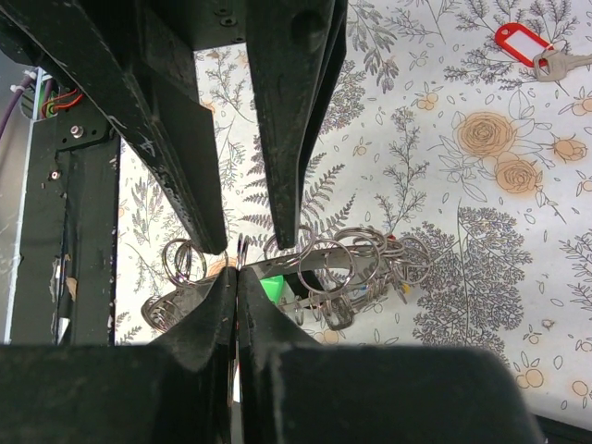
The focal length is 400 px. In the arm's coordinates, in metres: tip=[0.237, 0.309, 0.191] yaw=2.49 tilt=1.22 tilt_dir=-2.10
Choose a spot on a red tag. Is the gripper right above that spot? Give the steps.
Red tag: pixel (517, 39)
Where the gripper would land: (315, 319)
Gap right in the image: about 0.179 m
Gap up in the image: about 0.215 m
Image right, in the arm's axes = (cos(yaw), sin(yaw)) = (cos(2.49), sin(2.49)) = (-0.795, 0.606)
Image up, in the arm's axes = (-sin(yaw), cos(yaw)) = (-0.606, -0.795)
Move = gap right * image right + gap up * image up = 0.179 * (-0.795, 0.606) + 0.215 * (-0.606, -0.795) = (-0.273, -0.062) m
New position = tip + move = (0.237, 0.309) + (-0.273, -0.062) = (-0.036, 0.247) m
Distance to move = sqrt((-0.273)^2 + (-0.062)^2) = 0.280 m
Lined up (within 0.02 m)? 0.280 >= 0.02, so no
